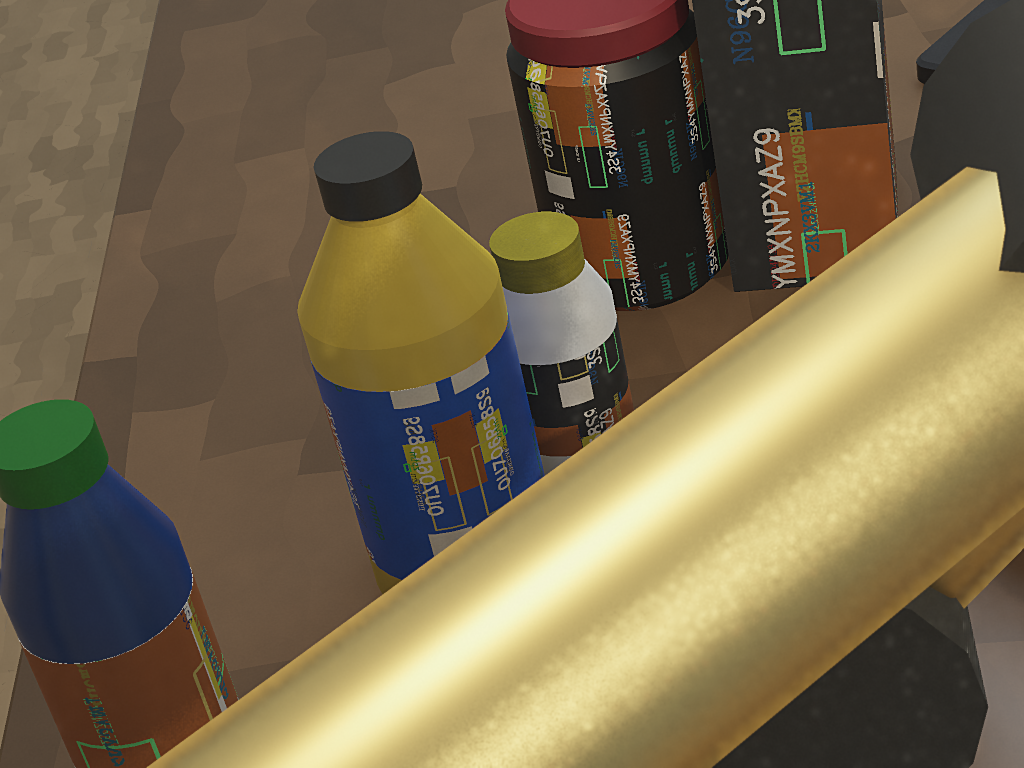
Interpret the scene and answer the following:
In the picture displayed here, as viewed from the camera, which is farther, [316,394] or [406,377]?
[316,394]

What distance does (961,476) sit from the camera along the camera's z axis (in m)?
0.304

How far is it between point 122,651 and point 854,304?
28.6cm

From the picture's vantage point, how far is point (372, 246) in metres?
0.591

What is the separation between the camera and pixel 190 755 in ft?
0.906

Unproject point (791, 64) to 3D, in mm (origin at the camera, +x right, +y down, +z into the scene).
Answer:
(100, -114, 717)

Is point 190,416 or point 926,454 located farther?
point 190,416

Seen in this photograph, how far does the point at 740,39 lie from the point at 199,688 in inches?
12.14

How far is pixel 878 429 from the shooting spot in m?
0.299

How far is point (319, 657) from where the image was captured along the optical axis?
0.936 feet

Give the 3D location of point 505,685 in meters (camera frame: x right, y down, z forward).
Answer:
(-0.001, 0.041, 0.275)

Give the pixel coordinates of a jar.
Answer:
[621, 139]

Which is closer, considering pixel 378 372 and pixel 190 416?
pixel 378 372

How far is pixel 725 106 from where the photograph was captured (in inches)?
28.77

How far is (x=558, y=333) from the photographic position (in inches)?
26.03

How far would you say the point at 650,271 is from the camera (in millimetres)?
764

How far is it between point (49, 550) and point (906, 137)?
0.459m

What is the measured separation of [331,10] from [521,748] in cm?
83.7
